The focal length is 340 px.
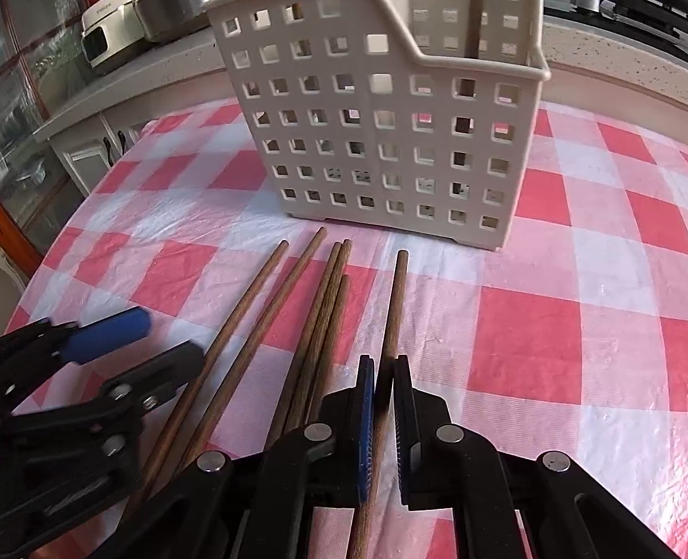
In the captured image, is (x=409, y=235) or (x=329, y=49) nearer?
(x=329, y=49)

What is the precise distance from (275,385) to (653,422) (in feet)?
0.614

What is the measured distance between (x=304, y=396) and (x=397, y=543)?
0.249 ft

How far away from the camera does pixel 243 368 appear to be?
6.43 inches

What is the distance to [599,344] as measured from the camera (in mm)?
132

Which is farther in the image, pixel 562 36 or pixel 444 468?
pixel 562 36

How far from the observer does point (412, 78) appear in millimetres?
115

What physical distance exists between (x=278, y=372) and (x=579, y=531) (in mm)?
144

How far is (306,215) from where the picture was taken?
0.216 meters

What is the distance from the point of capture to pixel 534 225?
0.183m

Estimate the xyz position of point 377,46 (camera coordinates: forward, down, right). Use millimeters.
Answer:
(110, -91, 10)

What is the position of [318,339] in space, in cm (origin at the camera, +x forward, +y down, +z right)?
(16.1, 2.8, -1.2)

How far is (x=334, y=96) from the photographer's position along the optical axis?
0.136 meters

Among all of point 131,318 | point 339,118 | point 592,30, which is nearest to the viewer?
point 339,118

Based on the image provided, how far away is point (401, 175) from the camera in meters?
0.159

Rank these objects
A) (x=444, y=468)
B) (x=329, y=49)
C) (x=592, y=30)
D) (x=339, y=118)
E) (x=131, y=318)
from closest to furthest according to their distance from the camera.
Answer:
(x=444, y=468) → (x=329, y=49) → (x=339, y=118) → (x=131, y=318) → (x=592, y=30)

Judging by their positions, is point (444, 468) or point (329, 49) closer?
point (444, 468)

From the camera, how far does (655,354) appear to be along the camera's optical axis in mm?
119

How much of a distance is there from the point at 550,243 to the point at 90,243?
39.5 cm

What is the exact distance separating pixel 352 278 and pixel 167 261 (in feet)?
0.466

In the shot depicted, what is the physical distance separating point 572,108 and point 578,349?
28.2 centimetres

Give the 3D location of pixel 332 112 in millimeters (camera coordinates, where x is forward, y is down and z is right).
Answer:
(143, -76, -7)

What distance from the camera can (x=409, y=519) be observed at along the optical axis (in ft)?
0.357
